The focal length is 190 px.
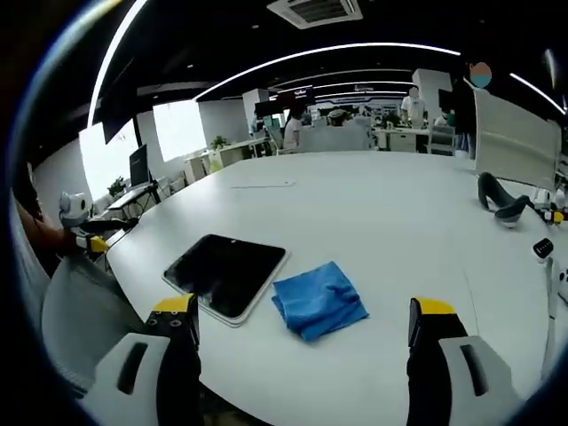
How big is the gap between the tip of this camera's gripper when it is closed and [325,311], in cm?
8.2

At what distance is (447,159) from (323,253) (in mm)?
1039

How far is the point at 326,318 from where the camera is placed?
0.607 feet

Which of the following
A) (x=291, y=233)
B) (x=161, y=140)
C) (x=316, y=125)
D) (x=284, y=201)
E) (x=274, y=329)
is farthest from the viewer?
(x=161, y=140)

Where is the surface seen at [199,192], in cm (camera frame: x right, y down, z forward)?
(-46.4, -11.7, 83.0)

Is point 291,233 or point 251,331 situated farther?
point 291,233

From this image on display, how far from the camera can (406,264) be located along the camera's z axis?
9.82 inches

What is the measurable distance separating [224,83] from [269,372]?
20.725 ft

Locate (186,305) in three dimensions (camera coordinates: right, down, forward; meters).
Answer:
(-0.060, 0.050, 0.084)

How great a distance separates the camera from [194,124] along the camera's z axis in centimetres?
459.3

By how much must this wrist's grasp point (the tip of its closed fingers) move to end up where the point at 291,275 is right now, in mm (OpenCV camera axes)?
(-15, 36, 149)

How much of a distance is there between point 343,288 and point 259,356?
130 mm

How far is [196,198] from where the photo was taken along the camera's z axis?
0.739 m

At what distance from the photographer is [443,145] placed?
2114 mm

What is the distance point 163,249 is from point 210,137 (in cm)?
579.9

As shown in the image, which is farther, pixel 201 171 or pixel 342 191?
pixel 201 171

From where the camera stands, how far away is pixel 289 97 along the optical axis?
248.2 centimetres

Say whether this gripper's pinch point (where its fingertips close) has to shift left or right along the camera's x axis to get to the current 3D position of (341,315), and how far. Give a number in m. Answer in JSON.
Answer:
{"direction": "right", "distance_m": 0.043}

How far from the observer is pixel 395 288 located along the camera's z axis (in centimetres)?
21.8

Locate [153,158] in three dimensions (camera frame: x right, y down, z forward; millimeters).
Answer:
(-3726, -1538, 3784)

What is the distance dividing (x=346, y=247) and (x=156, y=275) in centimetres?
39.7

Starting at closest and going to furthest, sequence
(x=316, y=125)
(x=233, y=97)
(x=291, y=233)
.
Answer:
(x=291, y=233)
(x=316, y=125)
(x=233, y=97)

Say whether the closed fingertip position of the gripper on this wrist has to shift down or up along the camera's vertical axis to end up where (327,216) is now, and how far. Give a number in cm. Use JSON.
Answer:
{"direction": "up", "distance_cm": 5.3}

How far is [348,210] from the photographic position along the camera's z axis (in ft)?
1.413

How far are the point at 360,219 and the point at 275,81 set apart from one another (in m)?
6.417

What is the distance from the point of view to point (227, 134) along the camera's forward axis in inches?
219.13
